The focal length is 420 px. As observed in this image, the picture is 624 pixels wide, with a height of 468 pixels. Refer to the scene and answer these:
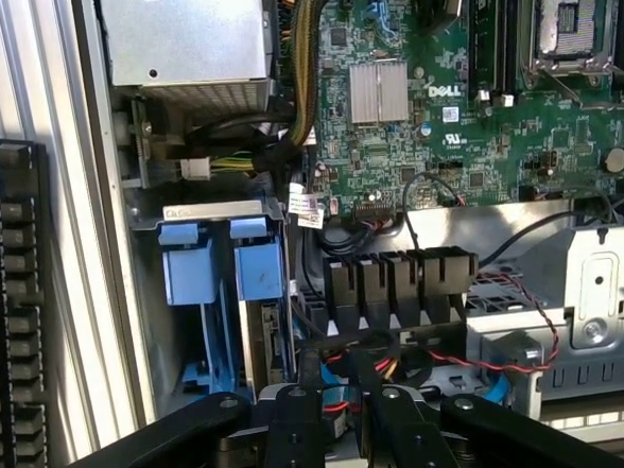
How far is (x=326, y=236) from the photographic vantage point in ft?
1.114

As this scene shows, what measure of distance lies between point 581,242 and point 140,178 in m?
0.275

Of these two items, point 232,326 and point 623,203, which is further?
point 623,203

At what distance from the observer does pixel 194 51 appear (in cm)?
16.8

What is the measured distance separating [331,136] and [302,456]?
0.276 meters

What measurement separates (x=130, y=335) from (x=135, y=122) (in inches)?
3.81

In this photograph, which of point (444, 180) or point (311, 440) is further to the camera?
point (444, 180)

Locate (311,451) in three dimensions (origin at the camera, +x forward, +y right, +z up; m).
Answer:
(0.079, 0.000, -0.042)

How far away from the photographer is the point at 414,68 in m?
0.325

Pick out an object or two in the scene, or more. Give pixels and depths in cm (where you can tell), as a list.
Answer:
- silver power supply (183,29): 16.6 cm
- green motherboard (443,113): 33.4 cm
- black ribbed duct (399,282): 27.5 cm
- disk (254,264): 19.7 cm
- twisted red-and-black wire (506,367)

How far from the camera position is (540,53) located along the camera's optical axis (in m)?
0.331

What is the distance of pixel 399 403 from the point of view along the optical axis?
3.98 inches

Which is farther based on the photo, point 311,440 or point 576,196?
point 576,196

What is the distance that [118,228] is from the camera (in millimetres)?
173

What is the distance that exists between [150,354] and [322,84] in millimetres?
229

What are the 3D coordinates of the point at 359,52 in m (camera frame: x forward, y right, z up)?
(0.318, 0.036, 0.138)

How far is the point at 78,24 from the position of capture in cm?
15.8

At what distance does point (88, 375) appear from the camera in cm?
36.6
